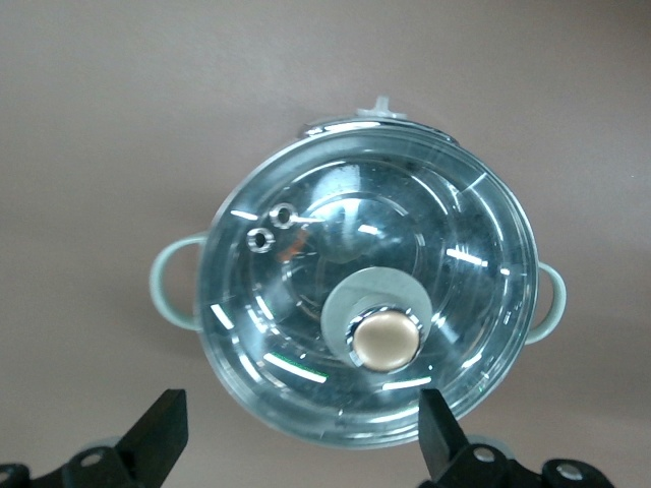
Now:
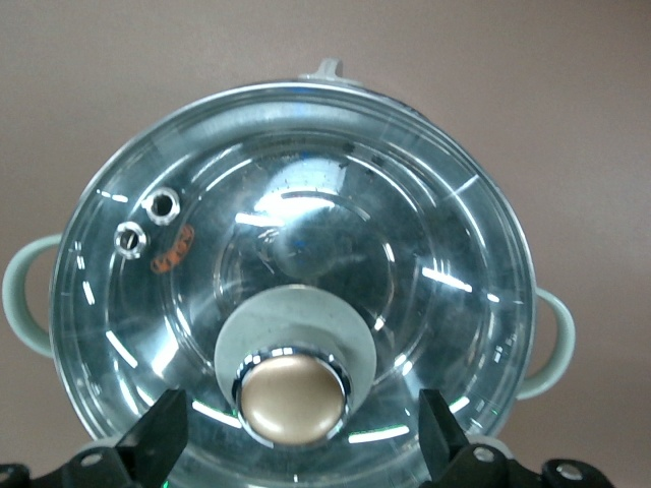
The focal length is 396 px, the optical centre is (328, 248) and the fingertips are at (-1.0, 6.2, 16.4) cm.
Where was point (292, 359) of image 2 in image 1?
[386, 314]
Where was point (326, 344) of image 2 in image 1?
[403, 304]
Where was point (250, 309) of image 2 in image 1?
[348, 284]
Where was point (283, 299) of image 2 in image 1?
[370, 276]
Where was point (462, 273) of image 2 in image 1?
[480, 253]
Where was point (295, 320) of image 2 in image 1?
[378, 290]
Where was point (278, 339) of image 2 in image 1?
[369, 303]
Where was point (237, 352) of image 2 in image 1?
[338, 314]
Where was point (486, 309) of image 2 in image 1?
[500, 280]
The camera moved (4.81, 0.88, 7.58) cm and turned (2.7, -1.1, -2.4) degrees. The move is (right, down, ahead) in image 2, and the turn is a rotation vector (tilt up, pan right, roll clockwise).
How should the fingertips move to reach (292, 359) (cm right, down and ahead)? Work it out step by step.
Match in image 1: (386, 314)
Lens distortion: small
Without the rotation = (386, 314) rotated by (-2.7, 1.1, 2.4) degrees = (391, 336)
Parallax in x = 391 - 292 = 99 px
Pixels from centre = 391 - 328 = 63 px
Depth = (focal length * move right - pixels from centre * move ahead) / parallax = (396 * 4.81 - 63 * 7.58) / 99 = (1904.76 - 477.54) / 99 = 1427.22 / 99 = 14.4 cm
Right of the camera = (x - centre x) * depth / focal length = (292 - 328) * 14.4 / 396 = -1.3 cm
Down from the camera = (y - centre y) * depth / focal length = (359 - 248) * 14.4 / 396 = 4.0 cm
From the fingertips = (right, down, depth) - fingertips = (-1.3, 4.0, 14.4) - (-1.0, 6.2, 16.4) = (-0.3, -2.2, -2.0) cm
Would the fingertips close on that exact spot? no
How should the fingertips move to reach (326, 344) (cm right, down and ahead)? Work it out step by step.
Match in image 1: (403, 304)
Lens distortion: small
Without the rotation = (403, 304) rotated by (-2.7, 1.1, 2.4) degrees = (409, 327)
Parallax in x = 409 - 326 = 83 px
Pixels from centre = 409 - 328 = 81 px
Depth = (focal length * move right - pixels from centre * move ahead) / parallax = (396 * 4.81 - 81 * 7.58) / 83 = (1904.76 - 613.98) / 83 = 1290.78 / 83 = 15.6 cm
Right of the camera = (x - centre x) * depth / focal length = (326 - 328) * 15.6 / 396 = -0.1 cm
Down from the camera = (y - centre y) * depth / focal length = (344 - 248) * 15.6 / 396 = 3.8 cm
From the fingertips = (right, down, depth) - fingertips = (-0.1, 3.8, 15.6) - (-1.0, 6.2, 16.4) = (0.9, -2.4, -0.8) cm
Would the fingertips close on that exact spot? no
